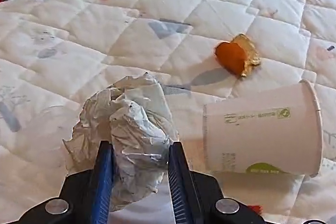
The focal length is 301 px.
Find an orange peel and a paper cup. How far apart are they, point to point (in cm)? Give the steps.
Orange peel: at (236, 53), depth ~ 28.2 cm
Paper cup: at (264, 134), depth ~ 18.6 cm
Gap in the image plane ~ 6.2 cm
Depth gap = 28.2 - 18.6 = 9.6 cm
Straight-line distance = sqrt(gap in the image plane**2 + depth gap**2) = sqrt(6.2**2 + 9.6**2) = 11.4 cm
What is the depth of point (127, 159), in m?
0.117
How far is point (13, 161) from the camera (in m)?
0.258
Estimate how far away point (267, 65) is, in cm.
29.0
